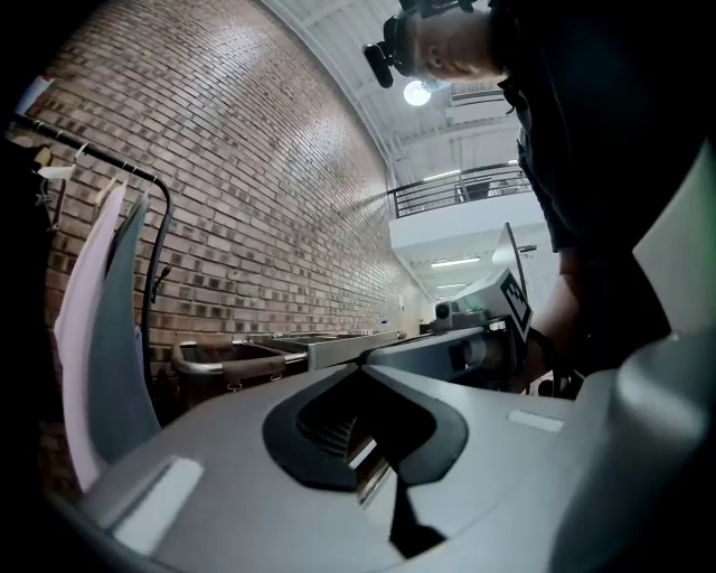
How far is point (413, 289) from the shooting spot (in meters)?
4.698

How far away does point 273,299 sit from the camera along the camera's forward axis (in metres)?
0.878

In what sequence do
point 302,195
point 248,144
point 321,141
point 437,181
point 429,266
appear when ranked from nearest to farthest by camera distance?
point 248,144 → point 302,195 → point 321,141 → point 437,181 → point 429,266

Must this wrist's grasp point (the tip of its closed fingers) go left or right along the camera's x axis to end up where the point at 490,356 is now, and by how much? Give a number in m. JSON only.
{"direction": "right", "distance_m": 0.114}

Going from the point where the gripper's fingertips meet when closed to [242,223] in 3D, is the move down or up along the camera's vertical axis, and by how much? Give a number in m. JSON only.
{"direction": "up", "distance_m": 0.369}

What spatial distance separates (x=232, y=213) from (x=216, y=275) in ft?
1.067

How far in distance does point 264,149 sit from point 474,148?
544.6 cm

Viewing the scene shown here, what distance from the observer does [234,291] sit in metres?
0.689

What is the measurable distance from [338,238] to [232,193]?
972 mm

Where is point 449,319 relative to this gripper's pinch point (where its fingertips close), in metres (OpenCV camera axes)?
(0.098, -0.013, 0.068)

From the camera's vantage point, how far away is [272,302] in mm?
869

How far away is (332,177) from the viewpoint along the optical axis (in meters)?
1.569

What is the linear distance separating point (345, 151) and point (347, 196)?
774 millimetres

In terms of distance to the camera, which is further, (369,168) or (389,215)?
(389,215)

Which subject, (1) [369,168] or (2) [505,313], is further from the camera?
(1) [369,168]

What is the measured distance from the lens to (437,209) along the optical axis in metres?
2.801

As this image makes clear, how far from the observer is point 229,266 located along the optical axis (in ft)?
2.228

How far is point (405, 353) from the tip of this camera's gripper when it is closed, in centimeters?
2.7

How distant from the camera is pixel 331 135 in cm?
164.8

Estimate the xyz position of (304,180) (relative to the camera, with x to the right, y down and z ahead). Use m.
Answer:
(-0.414, -0.830, 1.195)

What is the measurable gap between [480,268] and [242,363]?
17.616ft

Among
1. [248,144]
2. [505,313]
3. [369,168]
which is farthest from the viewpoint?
[369,168]

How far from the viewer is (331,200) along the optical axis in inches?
59.37

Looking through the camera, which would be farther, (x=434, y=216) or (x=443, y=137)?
(x=443, y=137)

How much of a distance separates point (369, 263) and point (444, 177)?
273.0 centimetres

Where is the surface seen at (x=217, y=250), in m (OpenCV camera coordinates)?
(-0.627, -0.156, 0.629)

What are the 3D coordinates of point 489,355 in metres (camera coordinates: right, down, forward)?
(0.121, 0.065, 0.125)
